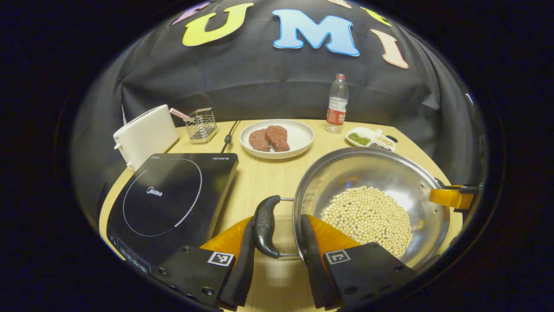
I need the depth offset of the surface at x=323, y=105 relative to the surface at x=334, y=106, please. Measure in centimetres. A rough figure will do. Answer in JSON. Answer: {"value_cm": 12}
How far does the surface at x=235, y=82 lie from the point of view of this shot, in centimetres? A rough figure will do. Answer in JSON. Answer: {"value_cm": 45}
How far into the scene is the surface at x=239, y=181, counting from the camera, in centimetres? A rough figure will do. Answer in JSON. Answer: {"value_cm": 29}
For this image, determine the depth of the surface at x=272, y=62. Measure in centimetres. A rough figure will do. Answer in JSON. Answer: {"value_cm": 40}
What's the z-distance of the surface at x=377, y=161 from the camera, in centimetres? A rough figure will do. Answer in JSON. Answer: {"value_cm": 21}
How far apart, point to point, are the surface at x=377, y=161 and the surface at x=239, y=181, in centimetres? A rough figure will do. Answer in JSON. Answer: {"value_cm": 29}
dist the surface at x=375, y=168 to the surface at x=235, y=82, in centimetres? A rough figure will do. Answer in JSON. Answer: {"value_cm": 56}
